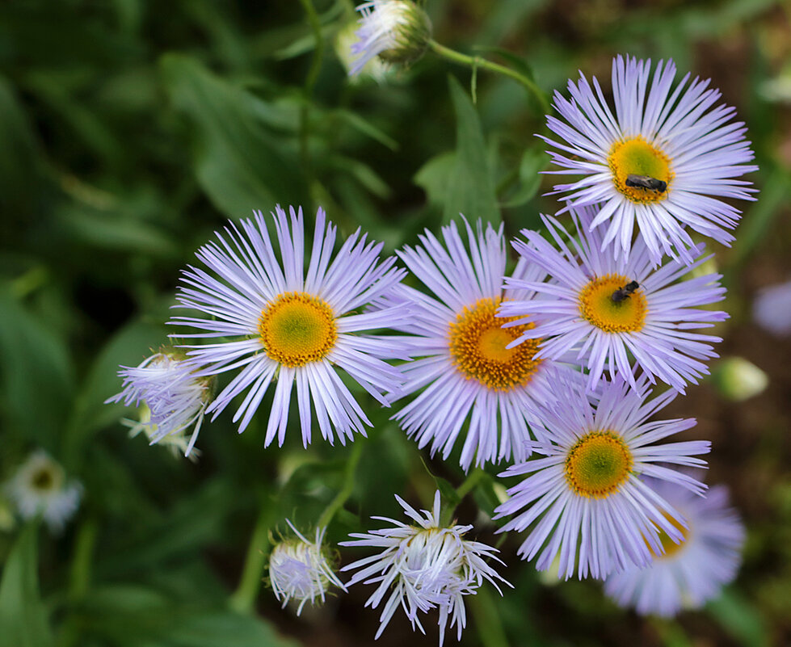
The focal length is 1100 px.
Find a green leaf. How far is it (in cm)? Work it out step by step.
Location: (232, 141)
Endpoints: (170, 54), (275, 203)
Size in pixels = sqrt((275 - 170)^2 + (203 - 54)^2) = 182 px
Real size: about 3.7 cm
Depth = focal length * real size / size in pixels = 1100 * 3.7 / 182 = 22.4 cm
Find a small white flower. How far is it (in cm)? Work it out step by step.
Location: (422, 568)
Endpoints: (340, 544), (508, 584)
Size in pixels = sqrt((508 - 340)^2 + (584 - 544)^2) = 173 px
Real size: about 2.5 cm
Depth = focal length * real size / size in pixels = 1100 * 2.5 / 173 = 15.9 cm
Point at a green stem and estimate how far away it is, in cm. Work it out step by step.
Location: (491, 68)
Endpoints: (430, 42), (551, 108)
Size in pixels = sqrt((551 - 430)^2 + (108 - 42)^2) = 138 px
Real size: about 2.2 cm
Depth = focal length * real size / size in pixels = 1100 * 2.2 / 138 = 17.5 cm
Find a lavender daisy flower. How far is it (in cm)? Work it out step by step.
Location: (468, 349)
Endpoints: (453, 223), (480, 463)
Size in pixels = sqrt((480 - 453)^2 + (463 - 223)^2) = 242 px
Real size: about 3.8 cm
Depth = focal length * real size / size in pixels = 1100 * 3.8 / 242 = 17.3 cm
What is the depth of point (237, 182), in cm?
22.2
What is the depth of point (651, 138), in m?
0.179
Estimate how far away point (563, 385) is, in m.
0.167
